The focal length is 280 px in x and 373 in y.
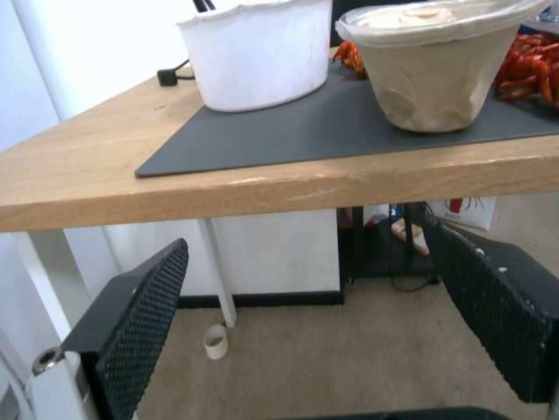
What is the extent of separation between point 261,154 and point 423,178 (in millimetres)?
127

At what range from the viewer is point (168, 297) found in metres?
0.103

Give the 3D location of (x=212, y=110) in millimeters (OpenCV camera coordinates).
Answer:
(-92, -106, 389)

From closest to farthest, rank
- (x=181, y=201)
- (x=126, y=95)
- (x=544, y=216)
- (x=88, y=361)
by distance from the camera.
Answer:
(x=88, y=361)
(x=181, y=201)
(x=126, y=95)
(x=544, y=216)

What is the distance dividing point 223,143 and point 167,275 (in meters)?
0.192

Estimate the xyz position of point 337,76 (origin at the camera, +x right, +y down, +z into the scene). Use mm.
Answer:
(86, -151, 418)

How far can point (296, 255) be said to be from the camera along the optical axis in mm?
1079

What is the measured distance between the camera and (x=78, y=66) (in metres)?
0.858

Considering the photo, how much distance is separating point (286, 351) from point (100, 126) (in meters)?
0.810

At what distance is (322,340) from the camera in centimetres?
102.6

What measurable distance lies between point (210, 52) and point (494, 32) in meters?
0.270

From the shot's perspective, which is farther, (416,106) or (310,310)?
(310,310)

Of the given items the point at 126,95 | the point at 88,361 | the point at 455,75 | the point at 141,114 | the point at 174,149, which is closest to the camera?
the point at 88,361

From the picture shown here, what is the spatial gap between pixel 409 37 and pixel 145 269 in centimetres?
16.1

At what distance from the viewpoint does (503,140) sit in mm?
200

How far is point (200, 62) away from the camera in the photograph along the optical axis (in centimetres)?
34.5

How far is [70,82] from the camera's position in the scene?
0.881m

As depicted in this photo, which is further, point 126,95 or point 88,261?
point 88,261

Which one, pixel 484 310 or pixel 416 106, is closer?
pixel 484 310

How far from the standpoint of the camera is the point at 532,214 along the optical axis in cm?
129.9

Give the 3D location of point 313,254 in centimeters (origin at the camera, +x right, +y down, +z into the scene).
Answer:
(12.9, 11.6, 106.9)

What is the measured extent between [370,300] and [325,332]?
8.33 inches

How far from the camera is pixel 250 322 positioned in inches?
44.28
